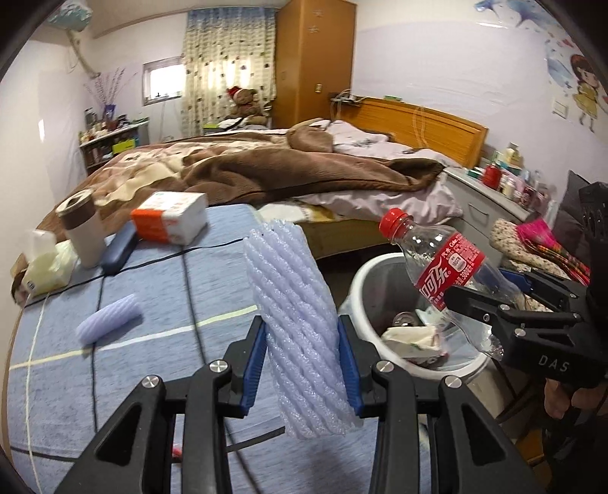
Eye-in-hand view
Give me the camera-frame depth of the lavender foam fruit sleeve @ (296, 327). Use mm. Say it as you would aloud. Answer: One hundred millimetres
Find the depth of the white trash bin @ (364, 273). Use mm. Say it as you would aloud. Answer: Three hundred forty millimetres
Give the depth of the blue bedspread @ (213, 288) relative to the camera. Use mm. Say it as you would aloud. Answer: Three hundred seven millimetres
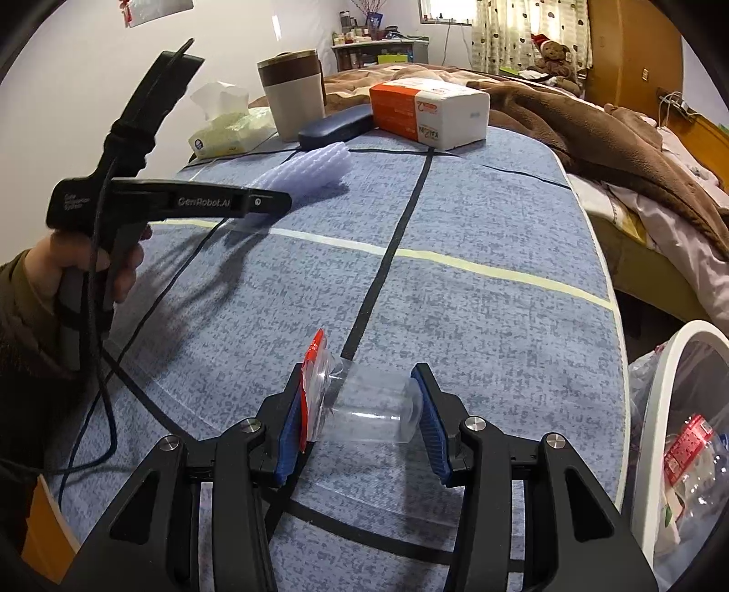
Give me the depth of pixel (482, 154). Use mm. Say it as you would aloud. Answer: Two hundred sixty-one millimetres
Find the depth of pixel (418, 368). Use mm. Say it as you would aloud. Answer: One hundred ten millimetres
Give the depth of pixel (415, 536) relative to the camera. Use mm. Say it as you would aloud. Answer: Eighty millimetres
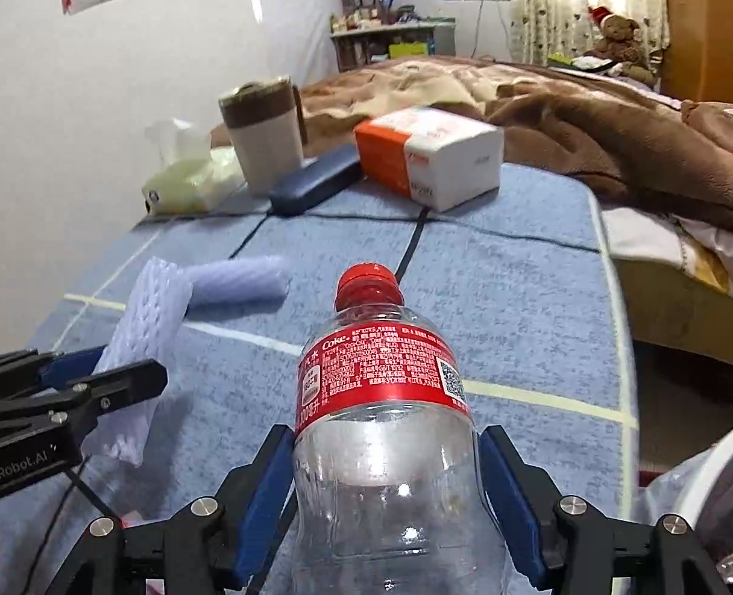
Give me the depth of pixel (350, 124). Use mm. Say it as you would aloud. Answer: Seven hundred twenty-six millimetres
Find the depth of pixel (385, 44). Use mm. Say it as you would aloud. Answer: Two thousand fifty-seven millimetres
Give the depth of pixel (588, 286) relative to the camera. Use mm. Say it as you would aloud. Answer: Two hundred thirty-two millimetres
